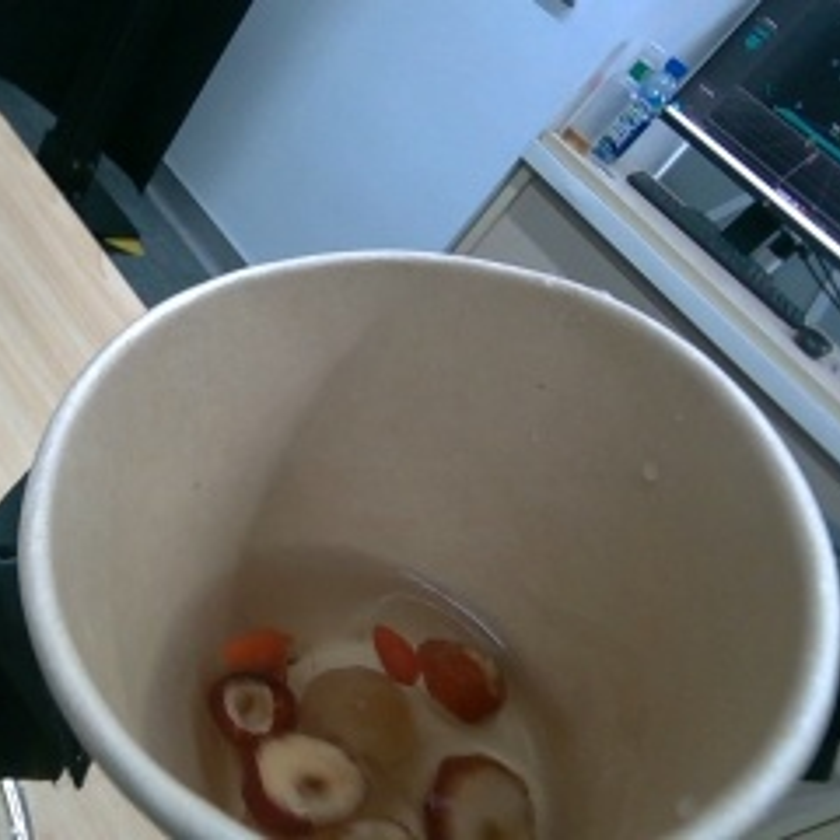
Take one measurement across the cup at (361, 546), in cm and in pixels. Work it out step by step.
Physical span ~ 7.3 cm
Edges: (19, 546), (831, 546)
Span in pixels = 831 - 19 = 812 px
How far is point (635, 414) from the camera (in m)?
0.09
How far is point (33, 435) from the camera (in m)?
0.42
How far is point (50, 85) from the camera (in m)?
1.66
